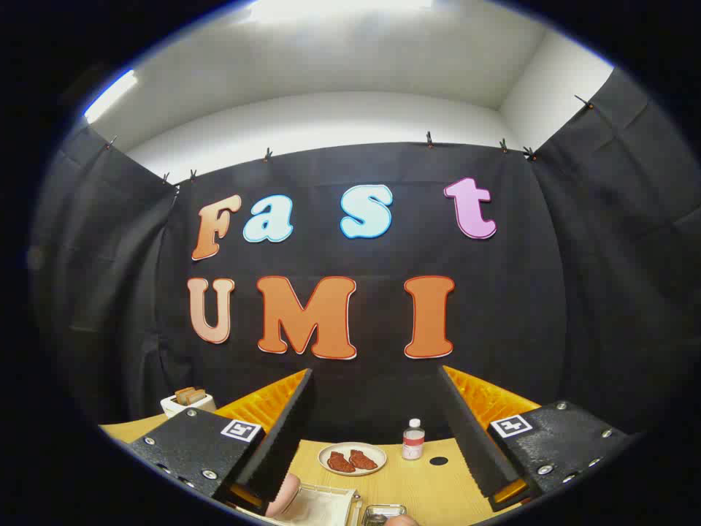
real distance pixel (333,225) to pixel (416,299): 0.412 m
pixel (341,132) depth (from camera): 1.243 m
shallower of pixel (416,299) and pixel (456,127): pixel (416,299)
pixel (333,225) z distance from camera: 0.846 m
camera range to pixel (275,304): 0.779 m
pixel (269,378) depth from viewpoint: 0.709 m
